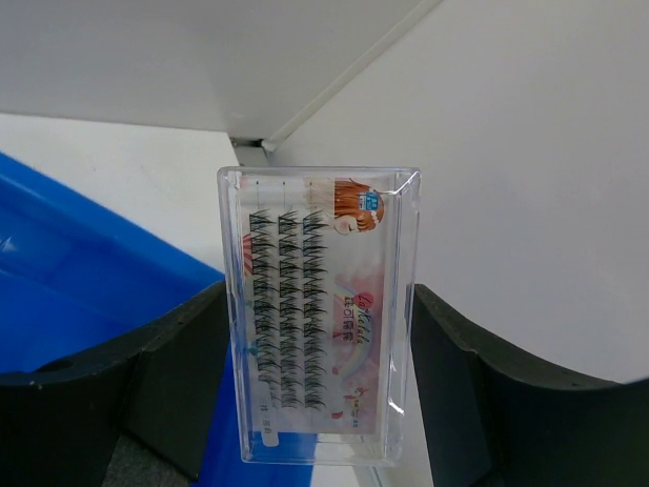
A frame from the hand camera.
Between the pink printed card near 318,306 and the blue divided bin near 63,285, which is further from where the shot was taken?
the blue divided bin
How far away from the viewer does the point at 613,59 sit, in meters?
approximately 0.238 meters
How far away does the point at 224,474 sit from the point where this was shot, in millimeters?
approximately 243 millimeters
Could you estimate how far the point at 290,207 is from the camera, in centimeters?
approximately 13.2 centimeters
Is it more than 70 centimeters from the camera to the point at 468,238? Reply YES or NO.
NO
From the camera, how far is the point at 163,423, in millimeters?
approximately 91 millimeters
